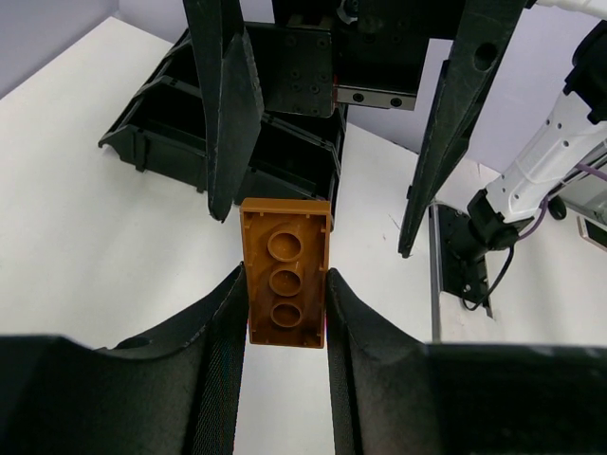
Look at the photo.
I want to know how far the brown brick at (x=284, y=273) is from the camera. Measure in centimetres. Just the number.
14.1

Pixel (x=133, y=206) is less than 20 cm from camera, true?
No

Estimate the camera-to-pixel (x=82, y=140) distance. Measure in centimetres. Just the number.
52.0

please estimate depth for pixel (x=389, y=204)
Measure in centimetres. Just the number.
68.9

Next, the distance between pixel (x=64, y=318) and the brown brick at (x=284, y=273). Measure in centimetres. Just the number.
35.7

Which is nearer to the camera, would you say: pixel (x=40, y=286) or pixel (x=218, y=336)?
pixel (x=218, y=336)

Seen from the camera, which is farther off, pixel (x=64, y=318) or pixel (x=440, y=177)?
pixel (x=64, y=318)

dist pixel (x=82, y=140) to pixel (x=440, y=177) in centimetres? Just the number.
53.2

